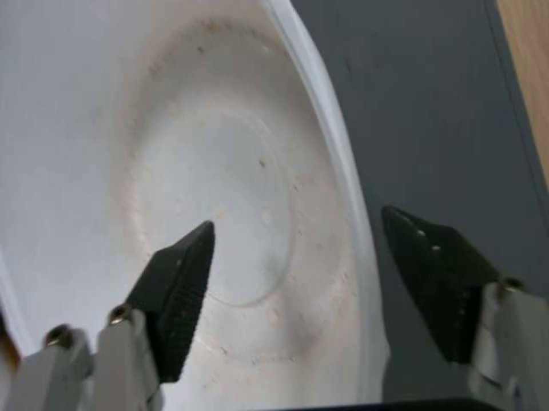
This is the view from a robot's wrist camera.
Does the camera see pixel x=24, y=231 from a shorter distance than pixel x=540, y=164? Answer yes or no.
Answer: no
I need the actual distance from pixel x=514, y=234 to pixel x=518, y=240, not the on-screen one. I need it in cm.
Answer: 0.3
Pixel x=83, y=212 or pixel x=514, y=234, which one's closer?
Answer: pixel x=514, y=234
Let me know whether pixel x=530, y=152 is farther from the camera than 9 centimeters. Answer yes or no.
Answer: yes
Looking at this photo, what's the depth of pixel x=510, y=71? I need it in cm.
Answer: 13.5
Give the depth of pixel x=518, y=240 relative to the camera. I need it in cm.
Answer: 14.9
